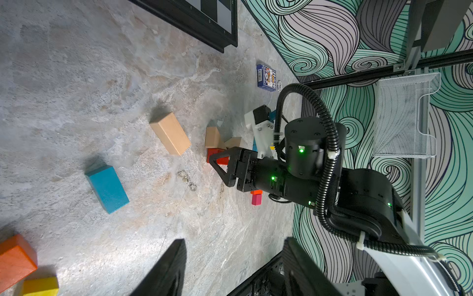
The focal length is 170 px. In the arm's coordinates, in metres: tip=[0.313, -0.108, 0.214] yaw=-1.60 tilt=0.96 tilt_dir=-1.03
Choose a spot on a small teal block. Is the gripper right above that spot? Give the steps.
Small teal block: pixel (102, 178)
Going straight down, the gripper lands at: (124, 193)
Offset right in the image ≈ -0.023 m
Offset up in the image ≈ 0.021 m
Image right, in the arm's axes = (cos(yaw), sin(yaw)) = (cos(-1.60), sin(-1.60)) = (-0.029, -1.000)
Image up, in the arm's axes = (-sin(yaw), cos(yaw)) = (1.000, -0.029)
Move = offset right × image right + offset up × image up = -0.023 × (-0.029, -1.000) + 0.021 × (1.000, -0.029) = (0.022, 0.022) m
Goal = tip + move = (0.313, -0.108) + (0.022, 0.022) = (0.335, -0.086) m
Distance to move = √(0.022² + 0.022²) = 0.031 m
Lined up (within 0.02 m)? 0.031 ≥ 0.02, so no
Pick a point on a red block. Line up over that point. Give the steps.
Red block: pixel (222, 160)
Going straight down, the gripper lands at: (124, 193)
Offset right in the image ≈ 0.174 m
Offset up in the image ≈ 0.030 m
Image right, in the arm's axes = (cos(yaw), sin(yaw)) = (cos(-1.60), sin(-1.60)) = (-0.029, -1.000)
Image up, in the arm's axes = (-sin(yaw), cos(yaw)) = (1.000, -0.029)
Move = offset right × image right + offset up × image up = 0.174 × (-0.029, -1.000) + 0.030 × (1.000, -0.029) = (0.025, -0.175) m
Goal = tip + move = (0.313, -0.108) + (0.025, -0.175) = (0.338, -0.283) m
Distance to move = √(0.025² + (-0.175)²) = 0.177 m
Lined up before the move (within 0.02 m)? 0.177 ≥ 0.02, so no
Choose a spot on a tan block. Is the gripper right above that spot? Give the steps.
Tan block: pixel (166, 127)
Going straight down, the gripper lands at: (124, 193)
Offset right in the image ≈ 0.055 m
Offset up in the image ≈ 0.083 m
Image right, in the arm's axes = (cos(yaw), sin(yaw)) = (cos(-1.60), sin(-1.60)) = (-0.029, -1.000)
Image up, in the arm's axes = (-sin(yaw), cos(yaw)) = (1.000, -0.029)
Move = offset right × image right + offset up × image up = 0.055 × (-0.029, -1.000) + 0.083 × (1.000, -0.029) = (0.081, -0.057) m
Goal = tip + move = (0.313, -0.108) + (0.081, -0.057) = (0.394, -0.165) m
Distance to move = √(0.081² + (-0.057)²) = 0.099 m
Lined up (within 0.02 m)? 0.099 ≥ 0.02, so no
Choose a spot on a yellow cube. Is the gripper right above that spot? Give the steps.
Yellow cube: pixel (46, 286)
Going straight down, the gripper lands at: (124, 193)
Offset right in the image ≈ -0.067 m
Offset up in the image ≈ -0.077 m
Image right, in the arm's axes = (cos(yaw), sin(yaw)) = (cos(-1.60), sin(-1.60)) = (-0.029, -1.000)
Image up, in the arm's axes = (-sin(yaw), cos(yaw)) = (1.000, -0.029)
Move = offset right × image right + offset up × image up = -0.067 × (-0.029, -1.000) + (-0.077) × (1.000, -0.029) = (-0.075, 0.069) m
Goal = tip + move = (0.313, -0.108) + (-0.075, 0.069) = (0.238, -0.039) m
Distance to move = √((-0.075)² + 0.069²) = 0.102 m
Lined up (within 0.02 m)? 0.102 ≥ 0.02, so no
